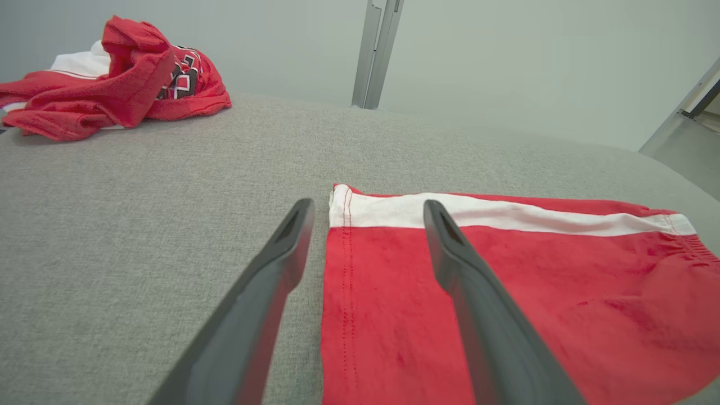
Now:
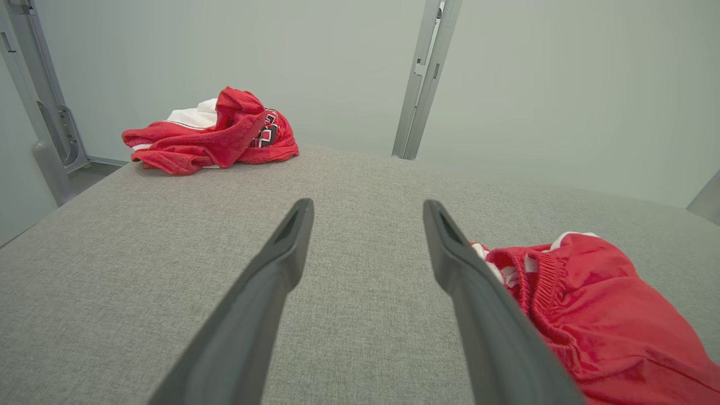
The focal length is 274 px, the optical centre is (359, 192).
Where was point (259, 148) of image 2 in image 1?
[174, 100]
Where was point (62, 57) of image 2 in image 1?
out of view
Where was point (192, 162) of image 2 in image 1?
[82, 123]
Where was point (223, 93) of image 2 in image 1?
[109, 25]
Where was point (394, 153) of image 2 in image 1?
[353, 103]
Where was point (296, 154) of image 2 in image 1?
[227, 106]
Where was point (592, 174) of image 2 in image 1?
[554, 120]
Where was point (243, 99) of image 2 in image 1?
[138, 32]
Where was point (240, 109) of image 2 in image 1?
[136, 47]
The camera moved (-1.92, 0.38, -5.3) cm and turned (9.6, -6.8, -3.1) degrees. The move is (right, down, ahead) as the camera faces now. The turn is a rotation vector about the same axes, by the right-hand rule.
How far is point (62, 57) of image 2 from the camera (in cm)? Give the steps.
Same point in image 1: out of view, so can't triangulate
Estimated depth ≈ 70.0 cm
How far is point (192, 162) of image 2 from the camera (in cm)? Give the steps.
Same point in image 1: (82, 123)
Lens distortion: too large to triangulate
Estimated depth ≈ 34.0 cm
